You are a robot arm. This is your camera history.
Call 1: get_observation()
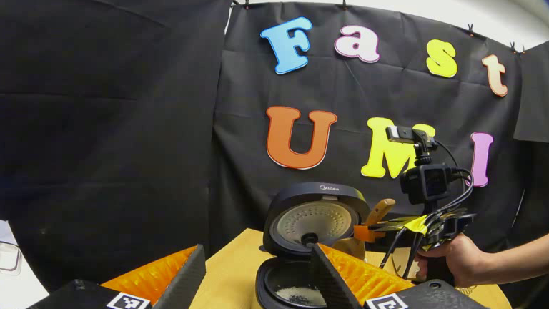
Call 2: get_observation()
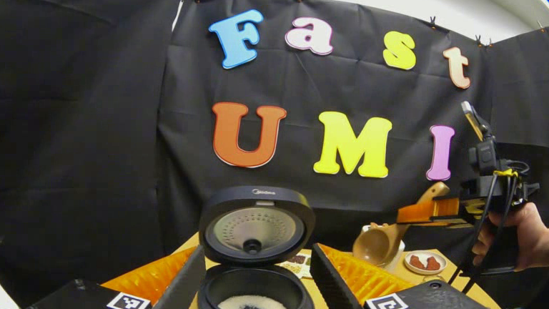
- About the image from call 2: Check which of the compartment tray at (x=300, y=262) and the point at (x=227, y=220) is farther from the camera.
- the compartment tray at (x=300, y=262)
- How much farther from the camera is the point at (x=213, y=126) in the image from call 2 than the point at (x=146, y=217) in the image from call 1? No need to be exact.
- 16 cm
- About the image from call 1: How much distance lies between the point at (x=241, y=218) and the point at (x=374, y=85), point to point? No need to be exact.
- approx. 93 cm
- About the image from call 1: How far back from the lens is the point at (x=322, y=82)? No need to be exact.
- approx. 96 cm
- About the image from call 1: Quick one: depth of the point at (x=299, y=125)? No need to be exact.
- approx. 99 cm
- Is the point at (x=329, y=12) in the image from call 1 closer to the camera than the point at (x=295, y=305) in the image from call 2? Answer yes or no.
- no
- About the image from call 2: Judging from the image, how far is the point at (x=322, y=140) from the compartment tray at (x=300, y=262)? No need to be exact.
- approx. 55 cm
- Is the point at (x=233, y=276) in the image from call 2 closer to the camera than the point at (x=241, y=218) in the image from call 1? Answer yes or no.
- yes
